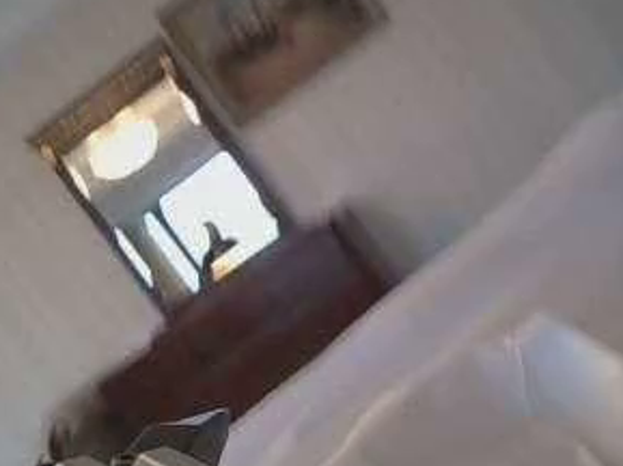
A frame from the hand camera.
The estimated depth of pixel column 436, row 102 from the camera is 353.9cm.
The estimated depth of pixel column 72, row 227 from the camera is 376.4cm.
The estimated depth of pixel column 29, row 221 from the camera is 378.1cm.
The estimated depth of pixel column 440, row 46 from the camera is 351.1cm.
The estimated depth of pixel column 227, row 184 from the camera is 365.5cm.
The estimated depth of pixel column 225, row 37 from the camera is 359.8cm.
